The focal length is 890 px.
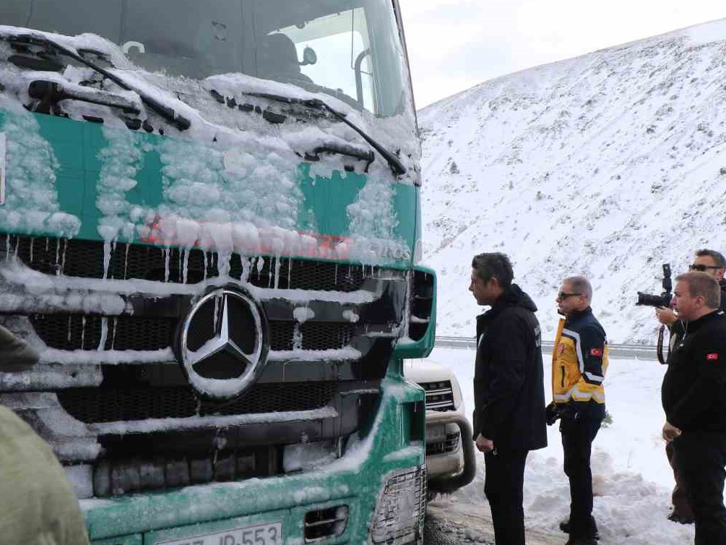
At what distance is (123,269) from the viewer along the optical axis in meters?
2.74

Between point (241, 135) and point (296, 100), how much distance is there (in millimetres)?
393

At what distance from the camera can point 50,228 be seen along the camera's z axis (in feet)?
8.44

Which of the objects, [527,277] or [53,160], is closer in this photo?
[53,160]

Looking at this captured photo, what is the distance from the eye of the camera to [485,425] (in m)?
4.82

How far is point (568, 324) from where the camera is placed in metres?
6.40

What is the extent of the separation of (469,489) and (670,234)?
27.9 m

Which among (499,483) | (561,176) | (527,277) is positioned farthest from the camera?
(561,176)

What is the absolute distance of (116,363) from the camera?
273 centimetres

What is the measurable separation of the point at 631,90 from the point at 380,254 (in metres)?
46.4

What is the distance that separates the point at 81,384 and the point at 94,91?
0.89 meters

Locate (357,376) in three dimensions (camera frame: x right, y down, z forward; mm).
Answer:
(-22, 409, 3524)

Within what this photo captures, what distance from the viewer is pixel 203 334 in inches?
114

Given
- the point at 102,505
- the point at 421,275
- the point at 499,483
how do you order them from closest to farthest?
the point at 102,505
the point at 421,275
the point at 499,483

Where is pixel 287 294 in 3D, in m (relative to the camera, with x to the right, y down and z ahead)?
(-0.27, 0.08, 3.18)

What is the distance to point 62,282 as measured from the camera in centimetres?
260

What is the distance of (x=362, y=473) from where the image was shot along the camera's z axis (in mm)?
3345

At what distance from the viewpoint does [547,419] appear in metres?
6.18

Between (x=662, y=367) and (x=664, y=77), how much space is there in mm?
33153

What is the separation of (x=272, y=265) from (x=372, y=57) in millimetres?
1315

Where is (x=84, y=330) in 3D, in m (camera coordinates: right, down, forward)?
(-0.85, 0.18, 2.68)

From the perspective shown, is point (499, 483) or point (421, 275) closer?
point (421, 275)
